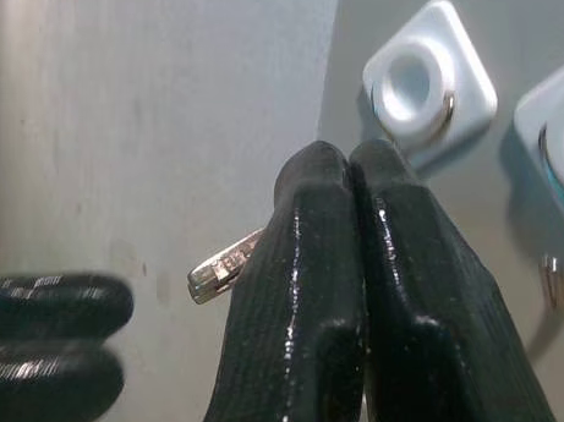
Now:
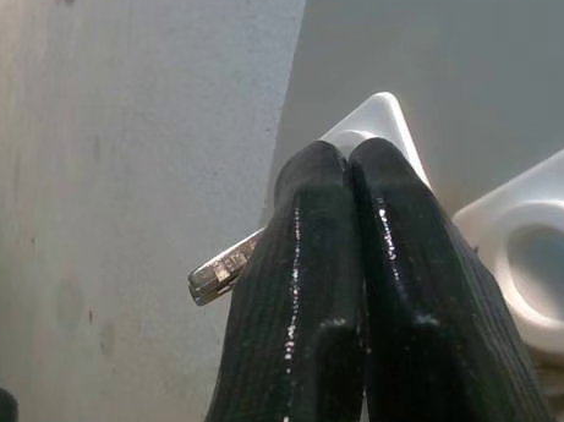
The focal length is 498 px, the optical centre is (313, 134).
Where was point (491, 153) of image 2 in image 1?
[552, 39]
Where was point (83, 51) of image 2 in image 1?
[115, 21]
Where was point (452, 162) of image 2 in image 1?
[512, 55]
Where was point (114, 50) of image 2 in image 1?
[148, 14]
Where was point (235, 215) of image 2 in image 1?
[287, 150]
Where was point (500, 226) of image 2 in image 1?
out of view
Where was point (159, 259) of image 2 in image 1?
[211, 206]
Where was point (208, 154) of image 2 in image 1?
[255, 97]
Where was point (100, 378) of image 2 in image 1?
[160, 327]
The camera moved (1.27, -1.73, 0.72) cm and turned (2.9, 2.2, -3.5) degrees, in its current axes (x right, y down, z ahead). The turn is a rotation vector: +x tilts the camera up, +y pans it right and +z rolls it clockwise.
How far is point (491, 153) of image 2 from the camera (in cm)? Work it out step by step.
Same point in image 1: (552, 39)
Lens distortion: small
With the camera's turn undone = (552, 39) rotated by (-2.9, -2.2, 3.5) degrees = (532, 80)
Disparity in y = 80 - 153 = -73 px
Pixels from centre = 80 - 134 = -54 px
Depth = (focal length · move down - pixels from centre · move ahead) / disparity = (498 · (-1.73) - (-54) · 0.72) / (-73) = (-861.54 - (-38.88)) / (-73) = -822.66 / (-73) = 11.3 cm
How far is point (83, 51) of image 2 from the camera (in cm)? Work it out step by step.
Same point in image 1: (115, 21)
Lens distortion: small
With the camera's turn undone = (115, 21) rotated by (-2.9, -2.2, 3.5) degrees = (101, 33)
Disparity in x = 101 - 83 = 18 px
Pixels from centre = 101 - 313 = -212 px
Depth = (focal length · move right - pixels from centre · move ahead) / disparity = (498 · 1.27 - (-212) · 0.72) / 18 = (632.46 - (-152.64)) / 18 = 785.1 / 18 = 43.6 cm
